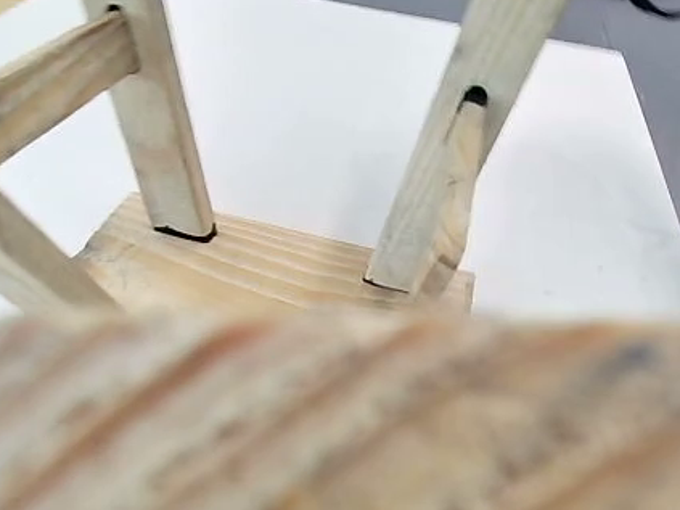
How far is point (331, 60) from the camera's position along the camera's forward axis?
0.548 metres

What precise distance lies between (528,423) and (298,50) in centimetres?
53.2

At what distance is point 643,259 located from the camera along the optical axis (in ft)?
1.169

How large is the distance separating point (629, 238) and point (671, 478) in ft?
1.071

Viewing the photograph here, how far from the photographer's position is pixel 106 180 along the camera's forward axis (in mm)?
376

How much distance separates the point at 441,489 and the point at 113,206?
0.332 m

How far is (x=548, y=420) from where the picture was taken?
0.093 metres

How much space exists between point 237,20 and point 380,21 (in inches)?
6.71

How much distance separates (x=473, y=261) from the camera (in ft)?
1.121

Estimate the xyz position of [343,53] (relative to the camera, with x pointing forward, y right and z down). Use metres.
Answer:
(0.559, 0.004, -0.215)

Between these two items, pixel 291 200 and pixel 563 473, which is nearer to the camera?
pixel 563 473

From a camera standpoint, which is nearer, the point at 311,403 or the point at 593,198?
the point at 311,403

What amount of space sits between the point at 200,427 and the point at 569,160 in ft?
1.372

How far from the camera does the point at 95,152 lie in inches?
15.68

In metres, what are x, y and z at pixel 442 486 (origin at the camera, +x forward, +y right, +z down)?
(0.092, 0.021, 0.046)

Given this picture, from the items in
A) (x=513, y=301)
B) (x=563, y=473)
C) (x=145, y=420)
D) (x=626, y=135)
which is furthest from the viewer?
(x=626, y=135)

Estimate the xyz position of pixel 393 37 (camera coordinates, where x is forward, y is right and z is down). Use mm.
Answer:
(602, 62, -249)

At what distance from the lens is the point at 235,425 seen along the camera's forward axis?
0.355ft

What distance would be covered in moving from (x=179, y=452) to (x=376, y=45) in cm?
55.6

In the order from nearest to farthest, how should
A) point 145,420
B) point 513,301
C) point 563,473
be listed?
point 563,473 → point 145,420 → point 513,301

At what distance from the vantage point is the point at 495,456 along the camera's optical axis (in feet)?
0.302

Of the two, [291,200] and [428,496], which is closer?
[428,496]

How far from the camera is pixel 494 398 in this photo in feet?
0.321
